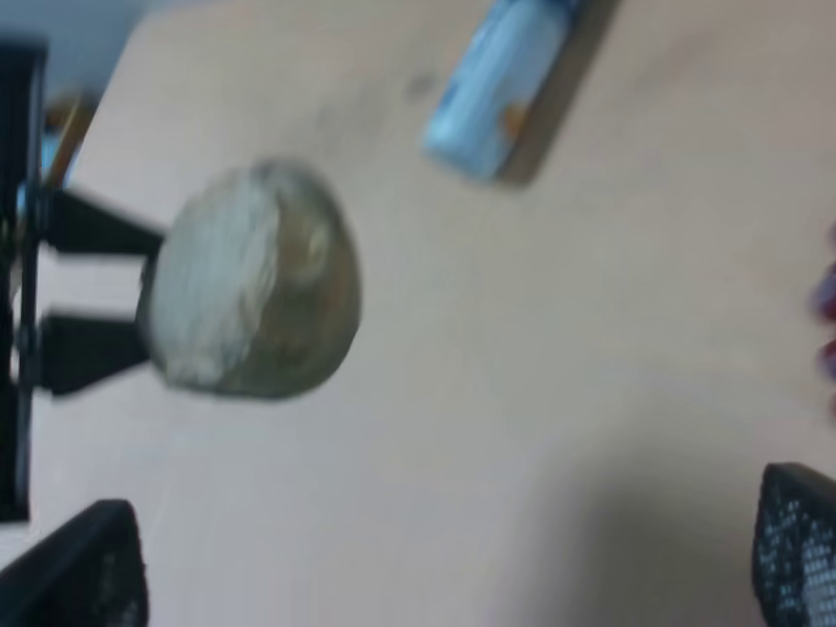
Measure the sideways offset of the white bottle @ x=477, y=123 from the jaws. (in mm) Looks like 32 millimeters to the right.
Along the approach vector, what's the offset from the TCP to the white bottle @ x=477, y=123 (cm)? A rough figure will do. 36 centimeters in the pointing direction.
